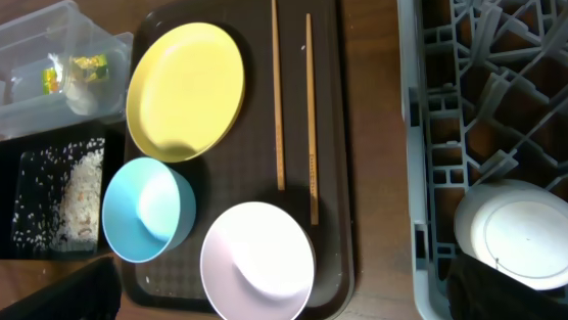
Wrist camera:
Between the surface at (376,171) and the surface at (488,95), the greater distance from the camera belongs to the surface at (376,171).
Of the surface at (385,147) and the surface at (215,169), the camera is farther from the surface at (215,169).
The extra depth of the surface at (401,252) over the surface at (538,217) is one hundred twenty millimetres.
The actual distance between the surface at (376,171) and the surface at (538,217) is close to one hundred fifty-two millimetres.
